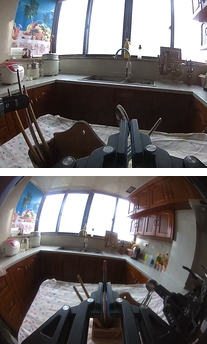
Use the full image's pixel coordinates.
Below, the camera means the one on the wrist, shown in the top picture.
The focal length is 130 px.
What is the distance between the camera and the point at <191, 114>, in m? Approx. 0.865 m.
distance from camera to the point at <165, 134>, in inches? Approx. 15.2 in.
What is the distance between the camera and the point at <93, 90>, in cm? Approx. 121.8 cm.
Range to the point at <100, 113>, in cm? Approx. 123.5 cm.
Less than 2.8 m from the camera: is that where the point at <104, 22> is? Yep.
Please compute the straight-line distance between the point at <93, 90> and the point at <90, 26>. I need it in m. Approx. 1.141 m.
